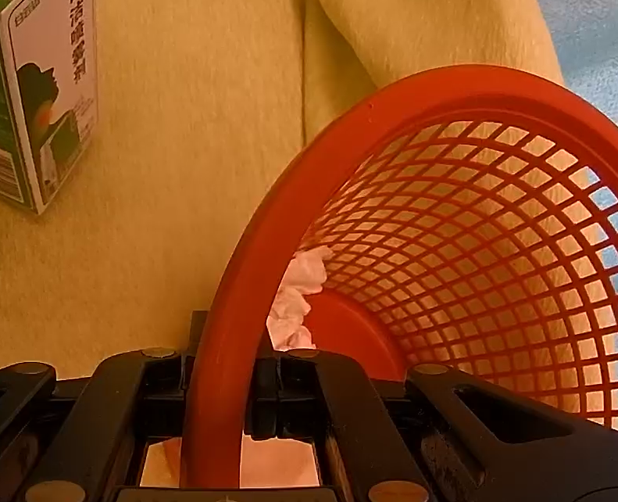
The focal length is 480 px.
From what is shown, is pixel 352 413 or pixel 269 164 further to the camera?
pixel 269 164

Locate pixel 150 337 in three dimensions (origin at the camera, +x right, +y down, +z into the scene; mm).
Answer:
(-73, 42, 226)

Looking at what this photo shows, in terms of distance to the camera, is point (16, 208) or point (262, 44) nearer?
point (16, 208)

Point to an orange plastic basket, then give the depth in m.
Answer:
[525,116], 0.134 m

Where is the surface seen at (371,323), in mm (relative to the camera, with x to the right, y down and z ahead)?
(31, 36, 245)

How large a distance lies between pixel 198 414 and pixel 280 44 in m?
0.27

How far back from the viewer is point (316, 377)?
0.320ft

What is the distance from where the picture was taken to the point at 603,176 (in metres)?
0.15

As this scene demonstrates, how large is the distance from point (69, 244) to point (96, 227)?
0.01m

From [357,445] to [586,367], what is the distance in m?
0.15

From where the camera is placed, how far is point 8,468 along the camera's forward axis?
2.48 inches

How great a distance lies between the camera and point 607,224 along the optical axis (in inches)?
6.28

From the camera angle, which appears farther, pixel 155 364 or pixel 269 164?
pixel 269 164

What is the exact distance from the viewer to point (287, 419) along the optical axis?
9.7cm

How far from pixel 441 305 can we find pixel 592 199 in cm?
8.6

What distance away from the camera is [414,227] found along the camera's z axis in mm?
200

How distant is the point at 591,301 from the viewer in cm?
17.5

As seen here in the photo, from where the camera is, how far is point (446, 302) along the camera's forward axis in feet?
0.73
